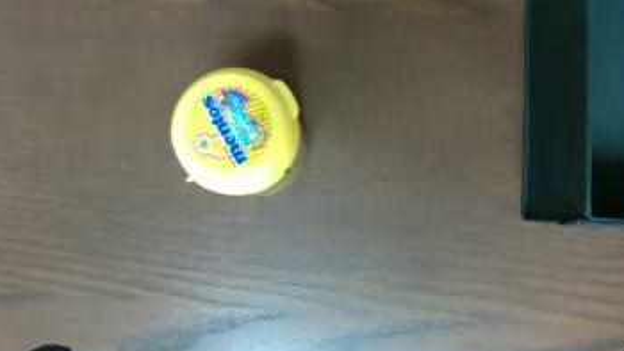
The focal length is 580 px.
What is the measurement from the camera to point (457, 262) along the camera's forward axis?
33.5 centimetres

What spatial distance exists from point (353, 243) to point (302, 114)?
8.2 centimetres

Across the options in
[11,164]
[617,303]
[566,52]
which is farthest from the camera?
[11,164]

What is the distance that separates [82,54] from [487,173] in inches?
9.92

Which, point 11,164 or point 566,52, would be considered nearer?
point 566,52

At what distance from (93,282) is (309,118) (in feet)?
0.521

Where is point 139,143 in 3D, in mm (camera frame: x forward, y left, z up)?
(348, 102, 19)

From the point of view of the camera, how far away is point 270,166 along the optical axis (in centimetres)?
25.3

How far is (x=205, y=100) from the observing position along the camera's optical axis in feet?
0.832

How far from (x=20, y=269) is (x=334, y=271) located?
18.5 centimetres

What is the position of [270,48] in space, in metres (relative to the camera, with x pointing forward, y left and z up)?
(0.348, 0.025, 0.076)

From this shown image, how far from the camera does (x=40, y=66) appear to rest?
1.161 ft

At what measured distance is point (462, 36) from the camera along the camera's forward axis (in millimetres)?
343

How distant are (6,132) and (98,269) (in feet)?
0.327

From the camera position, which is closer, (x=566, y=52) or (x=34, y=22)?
(x=566, y=52)

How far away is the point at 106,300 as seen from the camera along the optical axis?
0.343 metres

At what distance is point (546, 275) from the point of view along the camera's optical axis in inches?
13.09

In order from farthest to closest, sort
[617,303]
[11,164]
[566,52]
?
1. [11,164]
2. [617,303]
3. [566,52]

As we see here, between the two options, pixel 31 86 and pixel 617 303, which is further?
pixel 31 86

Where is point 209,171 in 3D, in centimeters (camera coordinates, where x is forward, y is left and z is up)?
(25.3, 4.4, 0.2)

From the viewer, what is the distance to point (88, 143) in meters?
0.350

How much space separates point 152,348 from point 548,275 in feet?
0.771

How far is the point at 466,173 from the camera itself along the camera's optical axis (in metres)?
0.338
